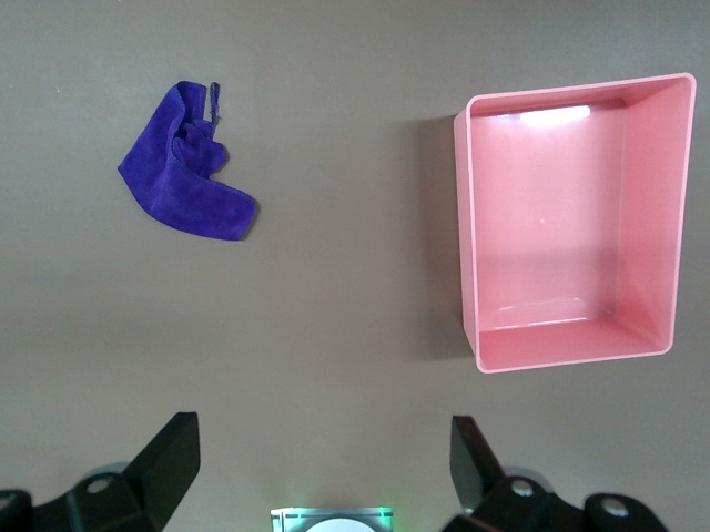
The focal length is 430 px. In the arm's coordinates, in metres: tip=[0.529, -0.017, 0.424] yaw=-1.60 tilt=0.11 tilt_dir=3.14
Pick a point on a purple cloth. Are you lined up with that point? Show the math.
Purple cloth: pixel (173, 157)
Going straight down, the gripper lands at: (345, 241)
Error right in the image ≈ -0.202 m
Error up in the image ≈ 0.112 m
Image right, in the arm's axes = (cos(yaw), sin(yaw)) = (cos(-1.60), sin(-1.60)) = (-0.029, -1.000)
Image up, in the arm's axes = (-sin(yaw), cos(yaw)) = (1.000, -0.029)
Move = error right · image right + error up · image up = -0.202 · (-0.029, -1.000) + 0.112 · (1.000, -0.029) = (0.118, 0.199) m
Goal = tip + move = (0.529, -0.017) + (0.118, 0.199) = (0.647, 0.182) m
Length of the move = √(0.118² + 0.199²) = 0.231 m
Lined up (within 0.02 m)? 0.231 ≥ 0.02, so no
